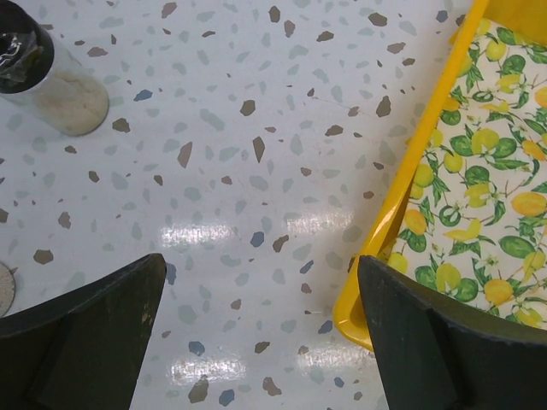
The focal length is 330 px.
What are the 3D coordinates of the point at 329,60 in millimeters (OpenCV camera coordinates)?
(54, -156, 352)

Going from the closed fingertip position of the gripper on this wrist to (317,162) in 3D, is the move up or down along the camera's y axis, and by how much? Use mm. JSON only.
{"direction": "up", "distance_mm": 69}

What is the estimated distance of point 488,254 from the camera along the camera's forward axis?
27.4cm

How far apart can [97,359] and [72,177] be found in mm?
293

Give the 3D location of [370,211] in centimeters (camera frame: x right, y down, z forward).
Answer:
(8.9, 0.4, 32.4)

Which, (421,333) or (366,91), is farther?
(366,91)

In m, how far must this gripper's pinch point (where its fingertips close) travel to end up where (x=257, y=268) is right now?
0.170

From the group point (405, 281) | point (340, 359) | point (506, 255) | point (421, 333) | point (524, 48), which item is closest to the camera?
point (421, 333)

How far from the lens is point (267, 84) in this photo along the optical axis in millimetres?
347

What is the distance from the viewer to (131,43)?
0.354 m

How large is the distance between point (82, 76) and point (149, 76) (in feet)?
0.220

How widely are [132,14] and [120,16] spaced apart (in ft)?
0.046

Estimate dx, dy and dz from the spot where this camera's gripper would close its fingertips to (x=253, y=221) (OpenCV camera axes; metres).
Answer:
(-0.016, -0.011, 0.174)

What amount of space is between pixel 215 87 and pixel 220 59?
33mm

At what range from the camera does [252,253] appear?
1.039 feet

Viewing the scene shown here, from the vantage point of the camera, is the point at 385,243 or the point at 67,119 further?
the point at 67,119

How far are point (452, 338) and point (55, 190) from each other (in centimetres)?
36.5

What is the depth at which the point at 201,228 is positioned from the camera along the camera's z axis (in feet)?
1.051

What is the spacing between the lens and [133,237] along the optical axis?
319 mm

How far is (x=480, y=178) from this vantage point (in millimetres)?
294

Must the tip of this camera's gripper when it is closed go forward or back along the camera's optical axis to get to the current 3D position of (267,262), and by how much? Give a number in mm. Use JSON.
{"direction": "forward", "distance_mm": 167}

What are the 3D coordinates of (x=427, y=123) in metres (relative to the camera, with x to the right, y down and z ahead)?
(0.123, -0.069, 0.273)

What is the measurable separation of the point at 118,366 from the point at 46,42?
25.9 cm

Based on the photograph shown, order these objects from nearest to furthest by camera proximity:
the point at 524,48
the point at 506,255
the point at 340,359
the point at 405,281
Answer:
the point at 405,281, the point at 506,255, the point at 340,359, the point at 524,48

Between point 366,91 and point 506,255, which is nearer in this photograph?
point 506,255

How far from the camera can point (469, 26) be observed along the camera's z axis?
28.9cm

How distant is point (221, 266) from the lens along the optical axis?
0.314 m
